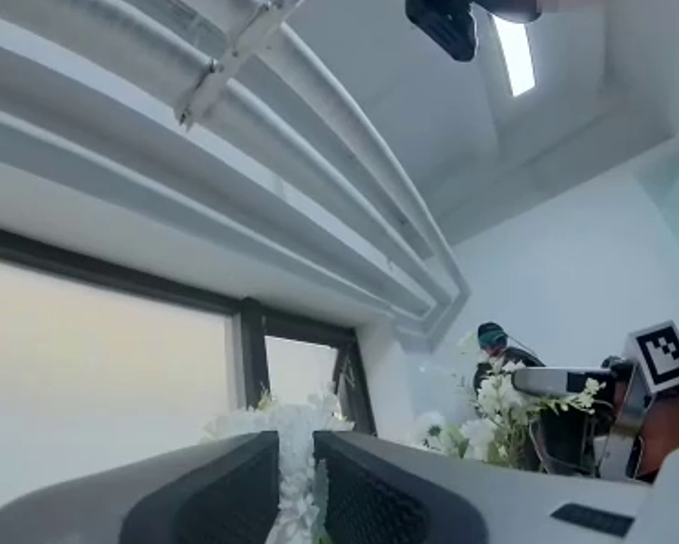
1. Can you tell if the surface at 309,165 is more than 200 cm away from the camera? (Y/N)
N
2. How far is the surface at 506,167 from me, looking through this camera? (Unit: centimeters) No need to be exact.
It's about 257 cm away.
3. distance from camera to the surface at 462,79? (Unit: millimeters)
It's 1927 mm away.
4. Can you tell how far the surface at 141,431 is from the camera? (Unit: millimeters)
About 612 mm from the camera.
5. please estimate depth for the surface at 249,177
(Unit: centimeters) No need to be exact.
I'd estimate 87 cm.
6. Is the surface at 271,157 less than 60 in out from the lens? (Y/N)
Y
